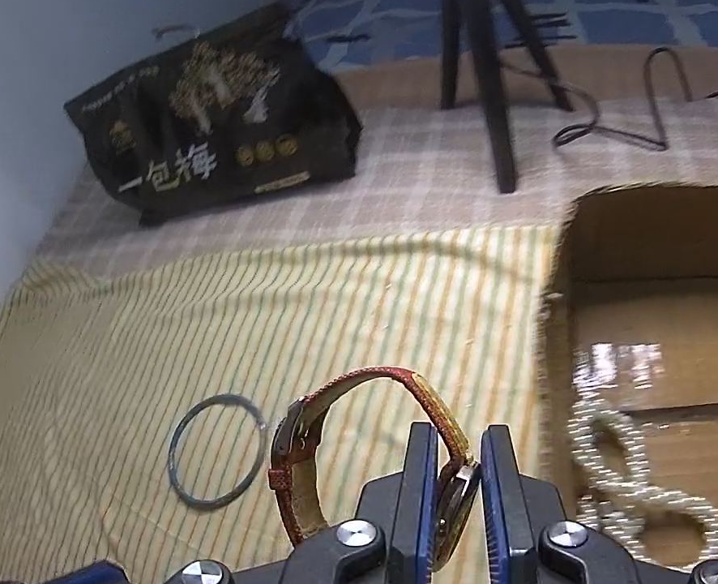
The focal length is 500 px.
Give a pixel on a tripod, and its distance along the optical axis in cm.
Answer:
(488, 59), 29.6 cm

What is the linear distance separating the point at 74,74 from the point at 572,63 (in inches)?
24.71

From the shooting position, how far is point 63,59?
54.1 cm

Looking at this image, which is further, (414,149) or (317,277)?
(414,149)

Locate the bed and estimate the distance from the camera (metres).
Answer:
(83, 392), 0.344 metres

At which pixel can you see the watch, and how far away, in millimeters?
[366,440], 247 millimeters

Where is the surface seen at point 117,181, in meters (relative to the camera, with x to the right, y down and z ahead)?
(-0.229, -0.102, 0.421)

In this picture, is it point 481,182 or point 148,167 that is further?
point 148,167

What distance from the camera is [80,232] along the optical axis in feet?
1.67

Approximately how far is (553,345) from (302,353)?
156mm

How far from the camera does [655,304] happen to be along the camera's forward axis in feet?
0.74

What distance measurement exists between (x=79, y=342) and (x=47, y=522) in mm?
153

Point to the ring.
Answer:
(216, 461)

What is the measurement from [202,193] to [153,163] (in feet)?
0.18

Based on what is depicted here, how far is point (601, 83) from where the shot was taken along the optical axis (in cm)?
37.5

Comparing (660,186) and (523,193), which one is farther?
(523,193)

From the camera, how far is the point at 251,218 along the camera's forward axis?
0.40m

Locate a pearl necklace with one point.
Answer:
(642,497)

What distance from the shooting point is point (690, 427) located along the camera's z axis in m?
0.18

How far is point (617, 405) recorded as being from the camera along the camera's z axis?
0.20 m

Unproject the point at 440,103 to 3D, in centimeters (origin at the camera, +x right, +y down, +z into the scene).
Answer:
(6.9, -17.1, 42.4)

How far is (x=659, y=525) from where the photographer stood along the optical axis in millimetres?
166
